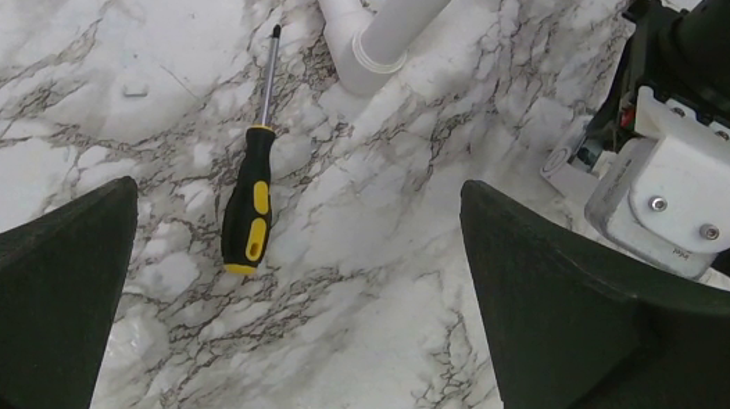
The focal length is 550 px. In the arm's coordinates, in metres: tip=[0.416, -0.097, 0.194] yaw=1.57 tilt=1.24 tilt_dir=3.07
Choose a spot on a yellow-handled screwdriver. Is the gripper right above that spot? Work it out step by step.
Yellow-handled screwdriver: at (249, 211)
Going straight down, the gripper lands at: (256, 258)
Gap right in the image ≈ -0.006 m
Gap up in the image ≈ 0.025 m
Image right, in the arm's axes = (cos(yaw), sin(yaw)) = (cos(1.57), sin(1.57)) = (0.001, 1.000)
Image up, in the arm's axes = (-sin(yaw), cos(yaw)) = (-1.000, 0.001)
Move = gap right × image right + gap up × image up = -0.006 × (0.001, 1.000) + 0.025 × (-1.000, 0.001) = (-0.025, -0.006) m
Target = tip + move = (0.416, -0.097) + (-0.025, -0.006) = (0.391, -0.103) m
Length of the move = √((-0.025)² + (-0.006)²) = 0.026 m
Lined up (within 0.02 m)? 0.026 ≥ 0.02, so no
